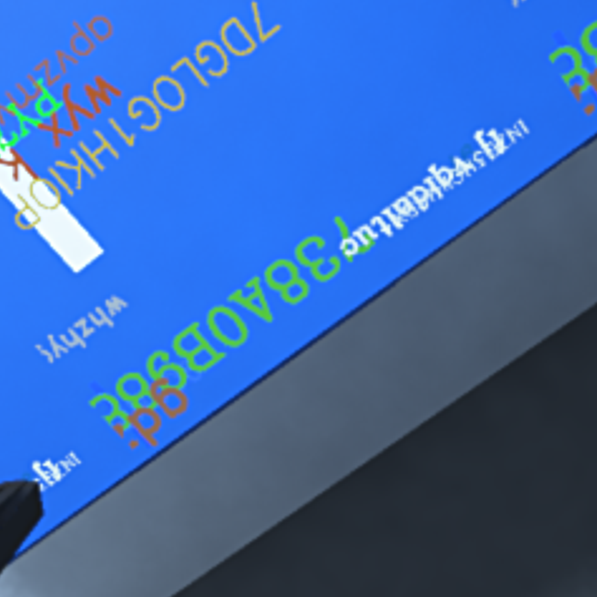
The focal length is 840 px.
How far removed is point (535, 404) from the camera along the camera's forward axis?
0.880 m

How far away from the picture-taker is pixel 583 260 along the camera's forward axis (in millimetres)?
970

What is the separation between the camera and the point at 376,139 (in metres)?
0.225

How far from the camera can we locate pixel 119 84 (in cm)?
22.8

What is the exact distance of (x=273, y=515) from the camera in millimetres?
1112

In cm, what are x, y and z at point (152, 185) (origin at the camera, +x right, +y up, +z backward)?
(-3.8, 3.1, -23.5)

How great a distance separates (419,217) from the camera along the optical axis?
0.229 m

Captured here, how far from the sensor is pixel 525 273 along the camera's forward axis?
0.982 meters

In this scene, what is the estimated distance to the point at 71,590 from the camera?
46.30 inches

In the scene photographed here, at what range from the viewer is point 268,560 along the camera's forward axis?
1036 mm
